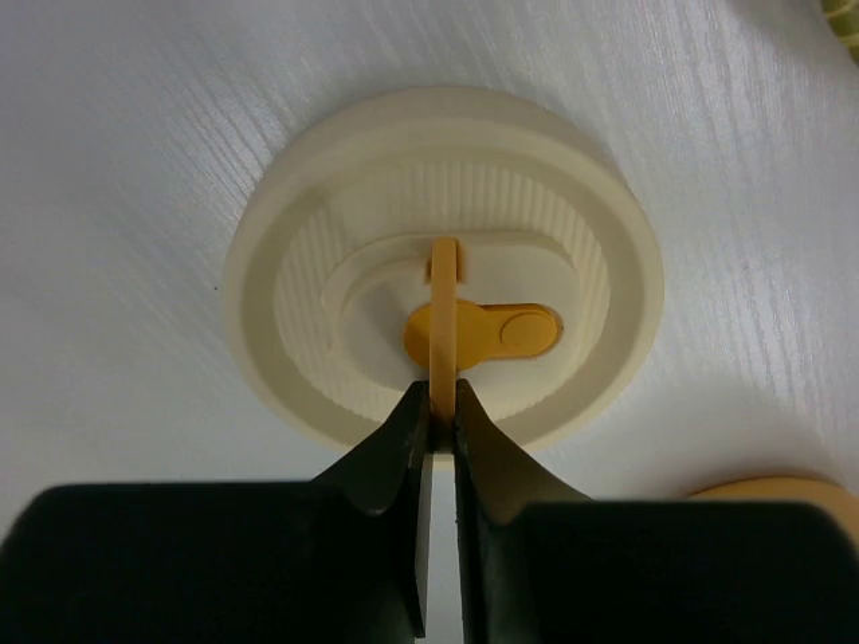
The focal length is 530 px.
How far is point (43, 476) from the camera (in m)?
0.196
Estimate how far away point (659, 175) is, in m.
0.130
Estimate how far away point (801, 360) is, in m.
0.173
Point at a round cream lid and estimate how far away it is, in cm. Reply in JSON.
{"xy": [309, 240], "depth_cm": 12.9}
